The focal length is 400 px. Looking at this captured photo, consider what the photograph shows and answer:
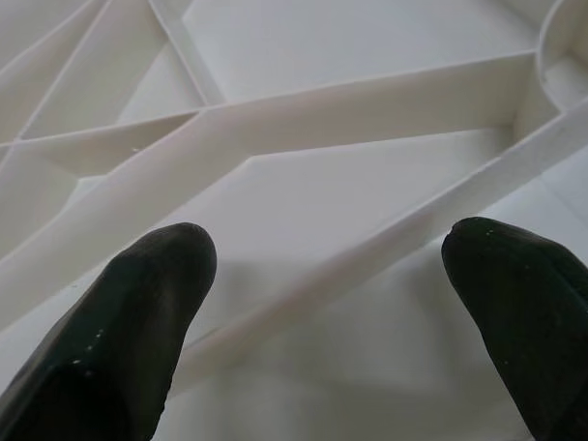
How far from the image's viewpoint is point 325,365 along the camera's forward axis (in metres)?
0.111

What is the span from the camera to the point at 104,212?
140 millimetres

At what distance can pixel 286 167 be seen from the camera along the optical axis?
0.141 metres

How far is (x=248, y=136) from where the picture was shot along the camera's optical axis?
13.8 centimetres

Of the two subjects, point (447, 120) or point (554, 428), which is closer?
point (554, 428)

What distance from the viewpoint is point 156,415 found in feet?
0.232

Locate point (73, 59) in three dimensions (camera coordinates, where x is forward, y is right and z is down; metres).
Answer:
(0.167, -0.096, -0.071)

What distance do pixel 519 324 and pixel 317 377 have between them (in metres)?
0.060

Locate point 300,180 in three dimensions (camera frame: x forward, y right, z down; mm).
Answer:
(137, 2, -14)

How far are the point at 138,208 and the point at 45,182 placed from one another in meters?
0.053

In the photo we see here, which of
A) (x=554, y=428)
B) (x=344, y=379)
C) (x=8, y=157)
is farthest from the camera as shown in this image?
(x=8, y=157)

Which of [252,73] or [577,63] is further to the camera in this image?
[252,73]

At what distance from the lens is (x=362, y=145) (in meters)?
0.134

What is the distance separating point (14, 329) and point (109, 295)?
12.9 centimetres

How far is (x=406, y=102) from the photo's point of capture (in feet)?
0.381

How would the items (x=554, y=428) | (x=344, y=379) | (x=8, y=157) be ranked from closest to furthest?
(x=554, y=428) → (x=344, y=379) → (x=8, y=157)

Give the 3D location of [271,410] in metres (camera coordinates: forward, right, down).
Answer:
(0.111, -0.007, 0.055)

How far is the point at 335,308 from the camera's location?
0.115m

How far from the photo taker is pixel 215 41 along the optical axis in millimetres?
179

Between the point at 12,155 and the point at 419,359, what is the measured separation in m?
0.168

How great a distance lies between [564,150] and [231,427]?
122 mm

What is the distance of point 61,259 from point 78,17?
108 millimetres

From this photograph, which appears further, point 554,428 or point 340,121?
point 340,121
